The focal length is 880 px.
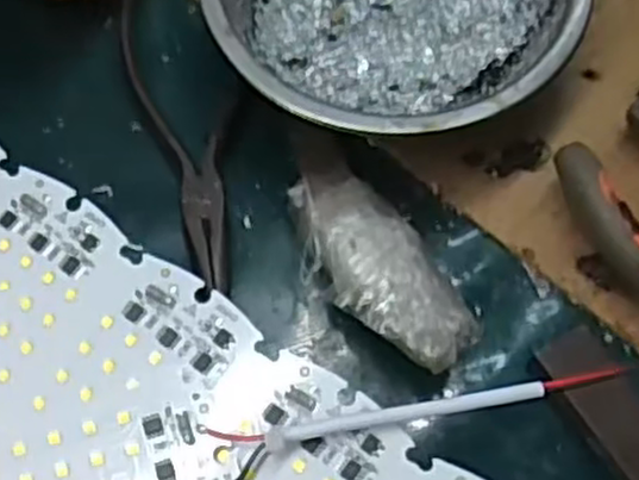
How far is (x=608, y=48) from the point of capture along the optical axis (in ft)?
1.13

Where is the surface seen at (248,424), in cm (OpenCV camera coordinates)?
(-1.9, 5.0, 23.4)

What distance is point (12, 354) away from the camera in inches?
9.59

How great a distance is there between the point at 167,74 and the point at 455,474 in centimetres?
18.7

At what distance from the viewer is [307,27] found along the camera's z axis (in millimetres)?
334

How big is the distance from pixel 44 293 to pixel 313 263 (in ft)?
0.28

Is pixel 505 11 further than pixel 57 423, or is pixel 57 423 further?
pixel 505 11

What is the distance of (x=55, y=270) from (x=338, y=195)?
3.87 inches

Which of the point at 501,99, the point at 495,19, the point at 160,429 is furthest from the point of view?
the point at 495,19

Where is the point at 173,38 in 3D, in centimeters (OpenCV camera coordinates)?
(-5.7, -7.8, 34.4)

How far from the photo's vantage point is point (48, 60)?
34.0 cm

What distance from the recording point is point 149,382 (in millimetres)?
239

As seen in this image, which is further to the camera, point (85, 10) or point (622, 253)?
point (85, 10)

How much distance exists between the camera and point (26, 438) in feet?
0.76

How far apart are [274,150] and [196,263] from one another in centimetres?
5.4

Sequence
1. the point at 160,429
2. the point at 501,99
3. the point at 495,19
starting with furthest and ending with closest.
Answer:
the point at 495,19 > the point at 501,99 > the point at 160,429

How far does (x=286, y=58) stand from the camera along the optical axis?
0.33m

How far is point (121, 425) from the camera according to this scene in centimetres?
23.2

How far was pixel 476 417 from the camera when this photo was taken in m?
0.29

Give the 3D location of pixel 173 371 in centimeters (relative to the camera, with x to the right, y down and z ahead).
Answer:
(-4.1, 3.6, 24.1)

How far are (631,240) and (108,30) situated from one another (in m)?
0.20
